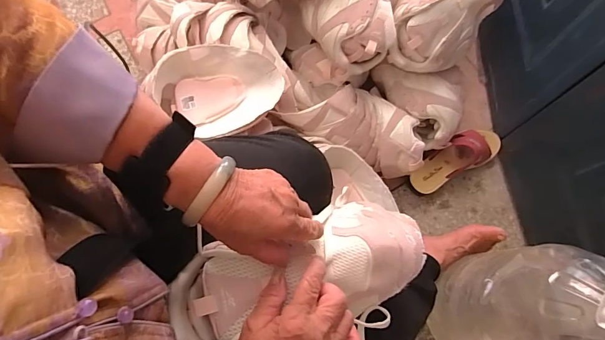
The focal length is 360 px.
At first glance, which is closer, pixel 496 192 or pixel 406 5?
pixel 406 5

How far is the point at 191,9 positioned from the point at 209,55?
14.0 cm

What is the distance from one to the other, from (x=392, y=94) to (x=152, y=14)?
56.5 cm

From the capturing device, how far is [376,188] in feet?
2.26

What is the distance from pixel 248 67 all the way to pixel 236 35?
0.308 feet

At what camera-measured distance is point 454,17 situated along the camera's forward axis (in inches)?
25.55

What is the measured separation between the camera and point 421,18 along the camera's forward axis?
25.37 inches

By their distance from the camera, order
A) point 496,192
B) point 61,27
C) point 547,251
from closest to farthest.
point 61,27, point 547,251, point 496,192

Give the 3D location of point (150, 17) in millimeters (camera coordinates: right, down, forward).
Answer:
(-344, -346, 820)

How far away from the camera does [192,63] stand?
65.3 centimetres

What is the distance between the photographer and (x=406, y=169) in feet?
2.29

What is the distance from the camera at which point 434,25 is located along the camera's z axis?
64.3 centimetres

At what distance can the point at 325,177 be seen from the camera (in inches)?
17.47

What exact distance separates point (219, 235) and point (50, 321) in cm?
13.4

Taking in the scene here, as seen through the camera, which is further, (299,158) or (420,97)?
(420,97)

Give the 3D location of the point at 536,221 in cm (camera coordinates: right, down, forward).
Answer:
(47.3, 10.4, 73.4)

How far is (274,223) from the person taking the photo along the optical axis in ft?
0.97

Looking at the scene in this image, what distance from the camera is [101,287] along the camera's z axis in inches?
10.39

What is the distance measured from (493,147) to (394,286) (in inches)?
21.95

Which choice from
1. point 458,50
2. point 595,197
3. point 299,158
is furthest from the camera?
point 458,50

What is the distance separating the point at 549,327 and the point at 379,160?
37.6 cm

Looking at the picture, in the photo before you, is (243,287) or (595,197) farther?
(595,197)

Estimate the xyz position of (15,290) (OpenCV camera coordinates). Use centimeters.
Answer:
(-13.7, 5.8, 17.3)
